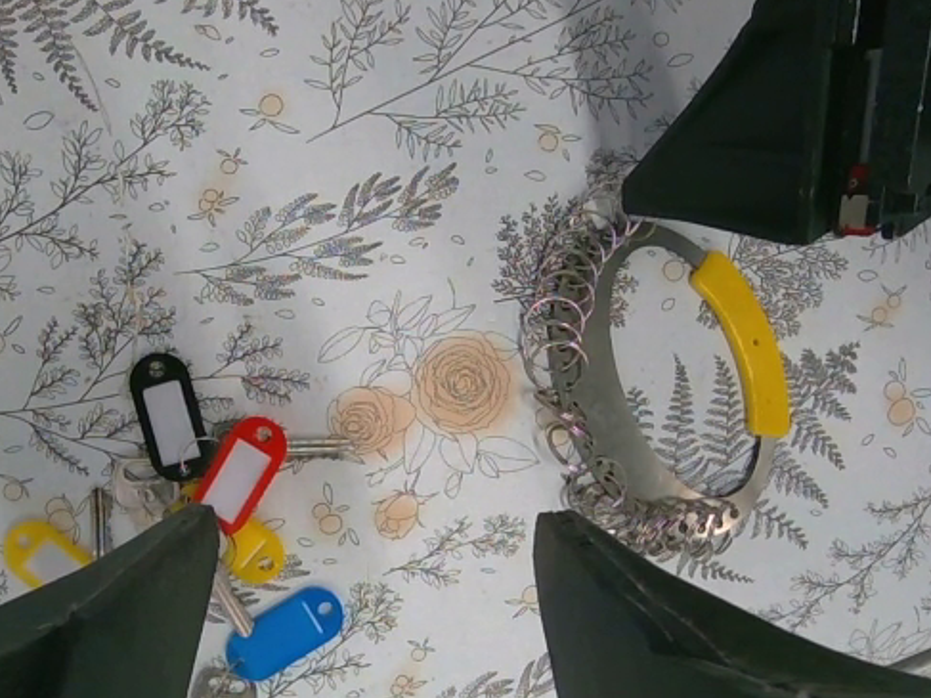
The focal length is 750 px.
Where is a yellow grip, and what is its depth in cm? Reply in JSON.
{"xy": [719, 280], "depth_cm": 30.0}
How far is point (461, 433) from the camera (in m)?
0.294
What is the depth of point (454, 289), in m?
0.289
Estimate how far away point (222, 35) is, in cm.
27.1
